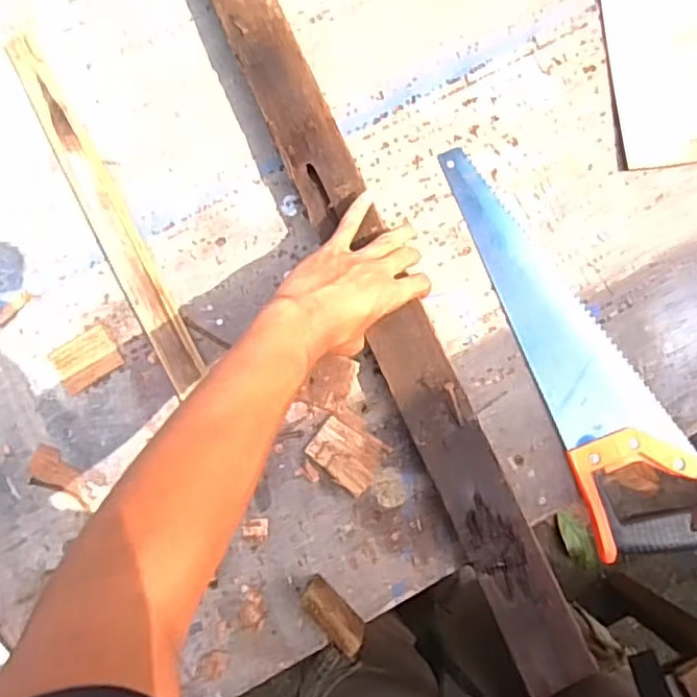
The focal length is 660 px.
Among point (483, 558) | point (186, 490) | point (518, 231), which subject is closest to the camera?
point (186, 490)

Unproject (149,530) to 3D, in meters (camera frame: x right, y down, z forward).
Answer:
(-0.090, 0.082, 0.315)

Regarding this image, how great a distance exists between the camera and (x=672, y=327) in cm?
61.6

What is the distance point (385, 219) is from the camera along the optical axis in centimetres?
63.7

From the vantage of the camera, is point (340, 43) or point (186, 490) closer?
point (186, 490)

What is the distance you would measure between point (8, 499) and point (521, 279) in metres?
0.515

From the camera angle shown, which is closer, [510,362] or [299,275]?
[299,275]

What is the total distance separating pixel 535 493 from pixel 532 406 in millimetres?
78

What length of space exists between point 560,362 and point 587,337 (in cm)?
3.6

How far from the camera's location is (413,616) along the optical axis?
48.13 inches

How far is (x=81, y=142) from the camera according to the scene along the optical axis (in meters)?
0.655

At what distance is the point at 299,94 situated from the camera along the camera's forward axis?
605 mm

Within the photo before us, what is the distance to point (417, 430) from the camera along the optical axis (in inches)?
22.57

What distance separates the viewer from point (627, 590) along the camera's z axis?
49.35 inches

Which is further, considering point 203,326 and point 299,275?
point 203,326

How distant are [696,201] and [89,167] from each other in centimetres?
60.3

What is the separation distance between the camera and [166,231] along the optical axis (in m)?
0.646

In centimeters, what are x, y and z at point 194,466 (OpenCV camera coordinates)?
(-7.8, 5.9, 34.7)

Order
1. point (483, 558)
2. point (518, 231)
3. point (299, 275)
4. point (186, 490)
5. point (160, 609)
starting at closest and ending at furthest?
point (160, 609) < point (186, 490) < point (299, 275) < point (483, 558) < point (518, 231)

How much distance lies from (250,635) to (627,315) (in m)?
0.450

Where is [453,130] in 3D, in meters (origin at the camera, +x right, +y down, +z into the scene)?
(0.106, -0.219, 0.641)

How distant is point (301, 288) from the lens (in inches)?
19.53

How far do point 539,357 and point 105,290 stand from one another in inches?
16.51
